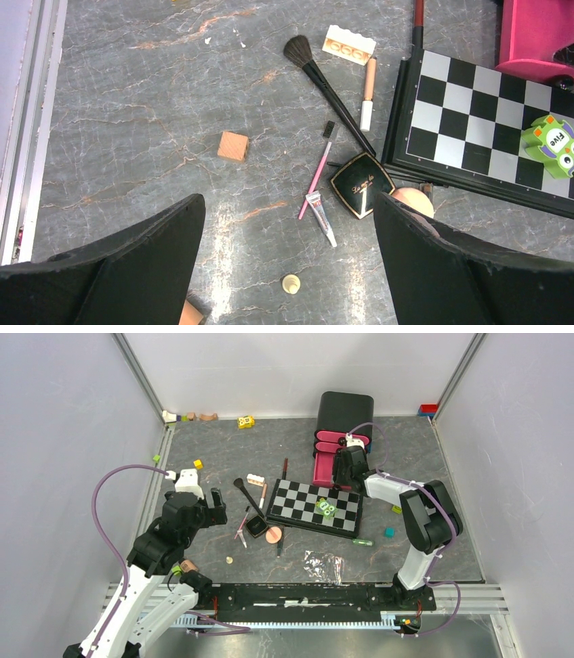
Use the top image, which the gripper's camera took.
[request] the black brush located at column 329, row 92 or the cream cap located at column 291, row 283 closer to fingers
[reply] The cream cap
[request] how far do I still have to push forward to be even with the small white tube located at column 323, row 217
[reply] 9.5 cm
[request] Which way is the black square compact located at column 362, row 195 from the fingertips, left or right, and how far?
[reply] Right: 8.8 cm
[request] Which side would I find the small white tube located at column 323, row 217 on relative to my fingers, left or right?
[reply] Right
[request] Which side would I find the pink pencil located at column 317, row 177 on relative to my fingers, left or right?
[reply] Right
